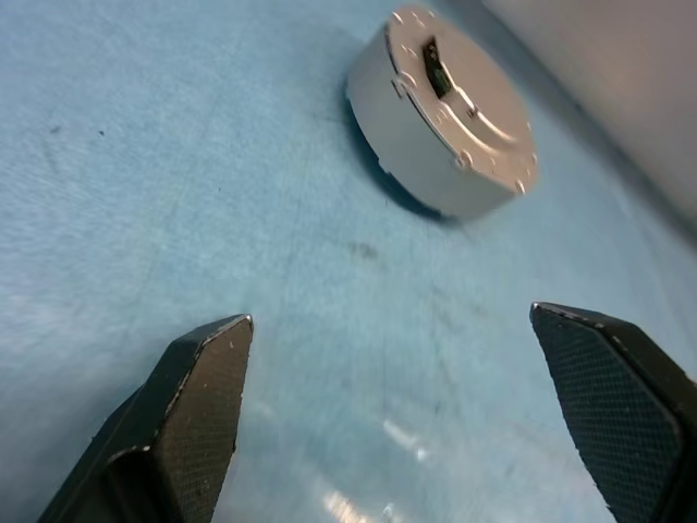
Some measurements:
Input: Pick the farther one: pixel (435, 245) or pixel (155, 211).
Output: Pixel (435, 245).
Input: Please compare pixel (61, 133) and pixel (344, 88) and say which is nearer to the camera.
Output: Pixel (61, 133).
Input: I want to know how far pixel (435, 245) is from pixel (155, 211).
Output: ~0.11 m.
Input: distance from camera to pixel (267, 172)?
Output: ~0.15 m.
Input: Need depth of pixel (60, 19) from the camera.
Output: ~0.12 m.
